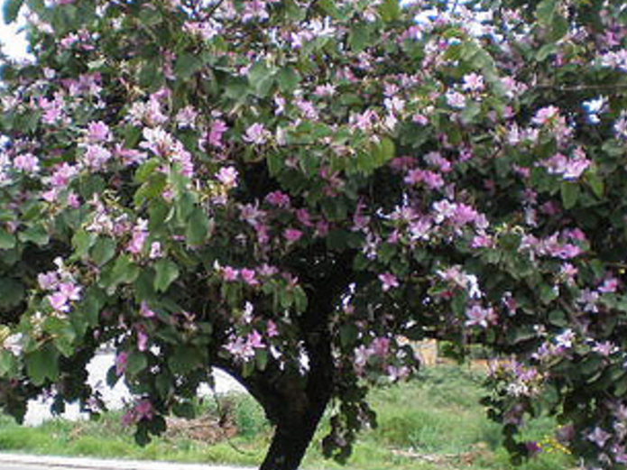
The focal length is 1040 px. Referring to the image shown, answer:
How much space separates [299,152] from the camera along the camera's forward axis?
254 centimetres

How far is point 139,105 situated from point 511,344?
1.20 m

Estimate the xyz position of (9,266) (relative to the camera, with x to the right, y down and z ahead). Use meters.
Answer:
(-0.81, 0.08, 2.73)

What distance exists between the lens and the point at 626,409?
9.02 ft

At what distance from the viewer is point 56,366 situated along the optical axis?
2.28 metres

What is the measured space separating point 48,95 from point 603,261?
187 cm

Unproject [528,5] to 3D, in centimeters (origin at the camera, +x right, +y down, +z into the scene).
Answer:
(67, -72, 332)

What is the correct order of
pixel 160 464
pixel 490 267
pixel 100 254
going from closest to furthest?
pixel 100 254 → pixel 490 267 → pixel 160 464

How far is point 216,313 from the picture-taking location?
291 cm

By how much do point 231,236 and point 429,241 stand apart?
0.54 meters

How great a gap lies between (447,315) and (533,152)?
552 mm

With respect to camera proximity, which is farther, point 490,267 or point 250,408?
point 250,408

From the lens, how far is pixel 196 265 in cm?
258

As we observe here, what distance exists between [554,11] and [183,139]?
99 centimetres

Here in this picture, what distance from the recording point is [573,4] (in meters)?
3.18

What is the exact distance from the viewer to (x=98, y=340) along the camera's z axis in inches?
110

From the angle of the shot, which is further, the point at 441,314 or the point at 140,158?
the point at 441,314

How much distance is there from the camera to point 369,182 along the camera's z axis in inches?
120

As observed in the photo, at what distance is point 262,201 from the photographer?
3106 mm

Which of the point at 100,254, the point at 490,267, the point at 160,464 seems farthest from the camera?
the point at 160,464

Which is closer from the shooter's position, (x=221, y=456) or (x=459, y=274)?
(x=459, y=274)

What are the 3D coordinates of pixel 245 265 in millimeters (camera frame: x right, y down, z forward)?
(-185, 84, 2853)

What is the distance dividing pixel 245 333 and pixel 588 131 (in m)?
1.22
